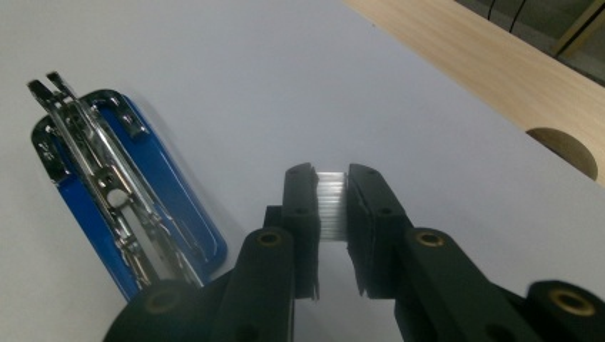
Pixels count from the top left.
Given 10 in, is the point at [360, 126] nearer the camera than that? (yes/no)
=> yes
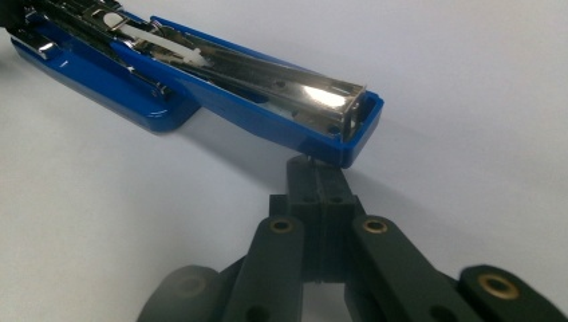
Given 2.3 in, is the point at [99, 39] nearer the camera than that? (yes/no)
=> no
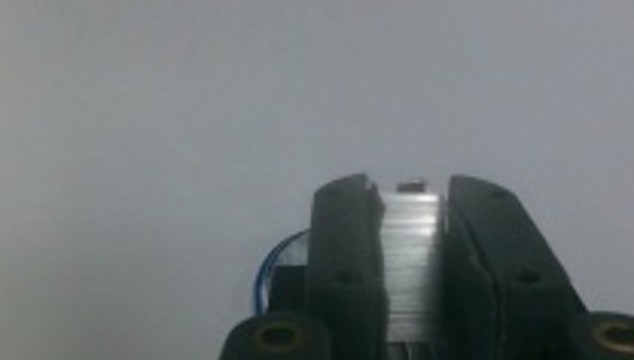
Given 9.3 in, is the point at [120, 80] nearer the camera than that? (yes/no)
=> yes
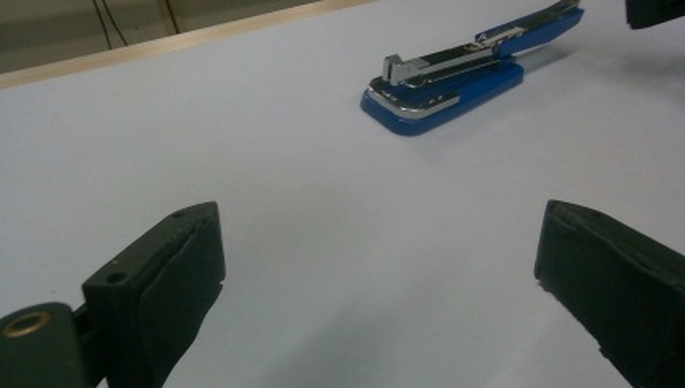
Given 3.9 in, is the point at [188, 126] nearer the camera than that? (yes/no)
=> no
